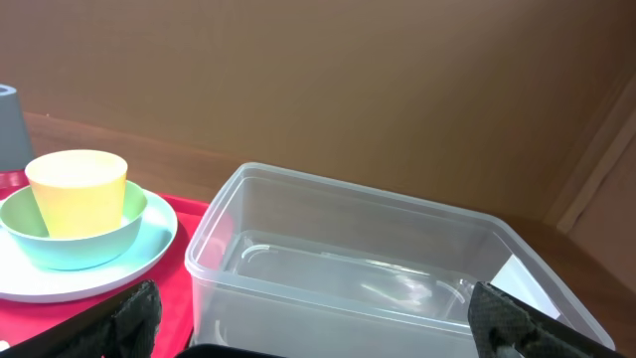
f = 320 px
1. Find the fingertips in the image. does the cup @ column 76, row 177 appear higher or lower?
Higher
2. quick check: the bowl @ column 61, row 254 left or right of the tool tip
Left
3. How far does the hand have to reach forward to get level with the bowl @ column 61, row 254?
0.15m
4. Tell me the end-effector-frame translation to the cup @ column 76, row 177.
Left: 0.22m, down: 0.05m, forward: 0.19m
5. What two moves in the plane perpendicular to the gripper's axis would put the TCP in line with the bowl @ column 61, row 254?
Left: 0.22m, down: 0.10m
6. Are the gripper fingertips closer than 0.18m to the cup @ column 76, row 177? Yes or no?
No
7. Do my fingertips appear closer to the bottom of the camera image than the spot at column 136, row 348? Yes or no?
No
